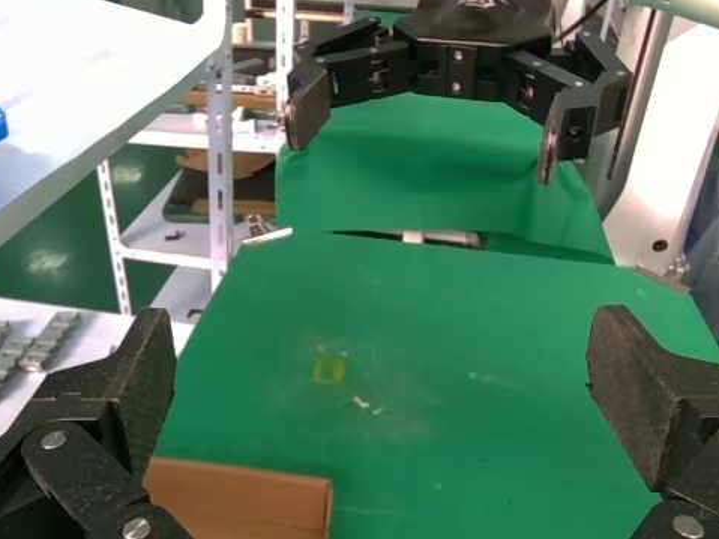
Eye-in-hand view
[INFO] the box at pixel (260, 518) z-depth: 52.1 centimetres.
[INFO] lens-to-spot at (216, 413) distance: 62.1 centimetres.
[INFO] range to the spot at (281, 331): 73.9 centimetres.
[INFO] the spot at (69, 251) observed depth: 227.2 centimetres.
